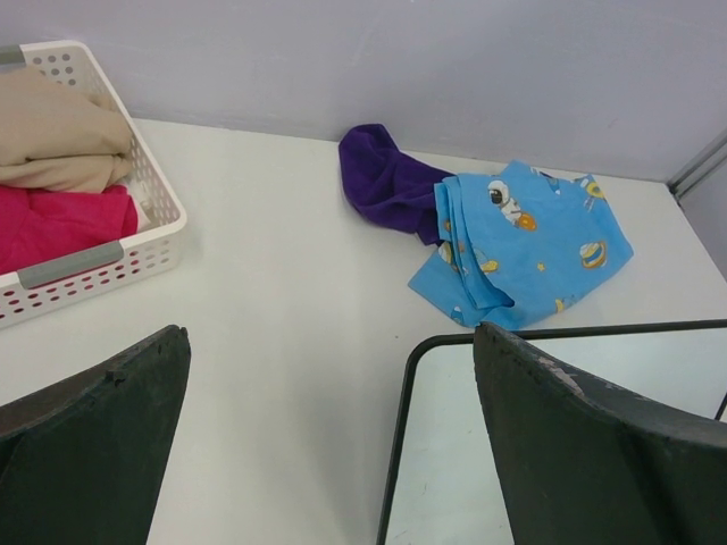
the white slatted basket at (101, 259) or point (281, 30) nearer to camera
the white slatted basket at (101, 259)

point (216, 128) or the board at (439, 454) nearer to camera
the board at (439, 454)

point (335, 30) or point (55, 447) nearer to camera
point (55, 447)

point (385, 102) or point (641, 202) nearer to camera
point (385, 102)

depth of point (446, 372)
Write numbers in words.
thirty-two centimetres

